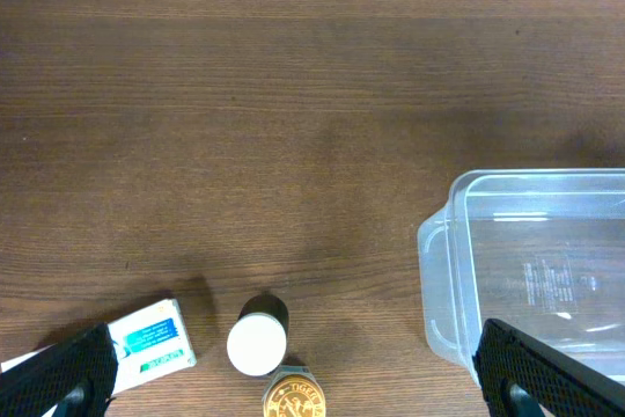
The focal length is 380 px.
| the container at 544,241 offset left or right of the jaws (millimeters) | right: 214 |
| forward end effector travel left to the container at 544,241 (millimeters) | 209 |
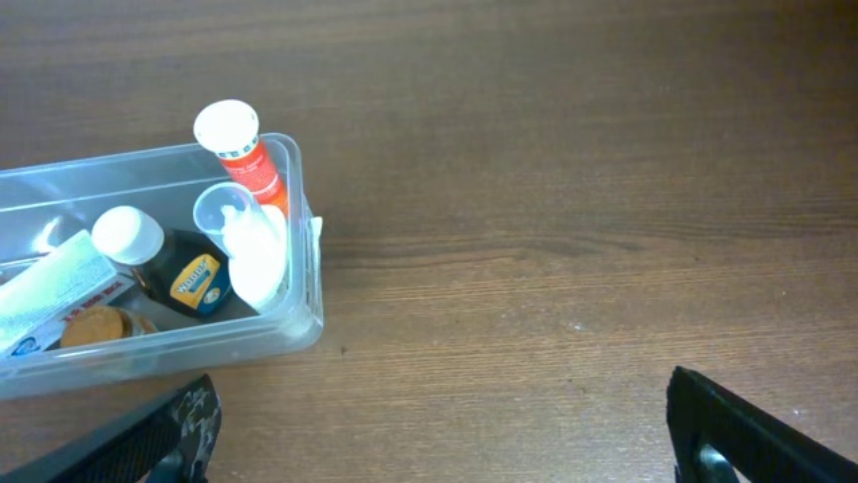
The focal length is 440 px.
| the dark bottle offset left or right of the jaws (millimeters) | left: 160 |
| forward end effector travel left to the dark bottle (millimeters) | 172 |
